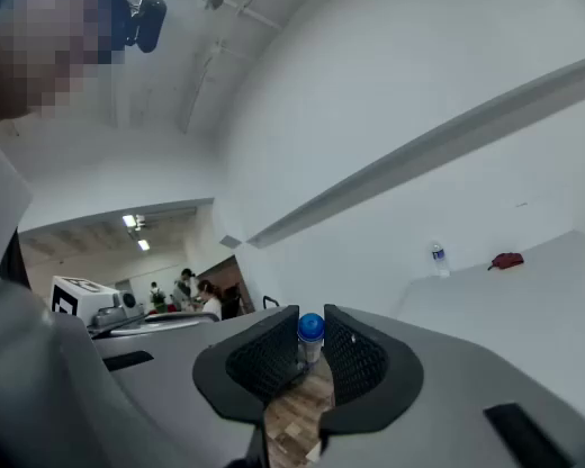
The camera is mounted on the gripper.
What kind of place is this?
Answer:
An indoor room with white walls
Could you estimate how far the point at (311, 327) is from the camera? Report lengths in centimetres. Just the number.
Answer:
10.5
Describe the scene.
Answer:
A black two-jawed gripper is in the foreground, with a blue-topped object between its jaws. Pale surfaces stretch out on both sides beneath a tall white wall, with a clear bottle and a dark red item off to the right. In the background on the left, people are gathered near a plant under bright ceiling lights.
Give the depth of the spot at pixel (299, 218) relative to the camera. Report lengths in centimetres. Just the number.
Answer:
129.7
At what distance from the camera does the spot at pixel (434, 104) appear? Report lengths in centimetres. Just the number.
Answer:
43.9
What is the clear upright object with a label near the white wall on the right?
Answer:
It is a plastic bottle.
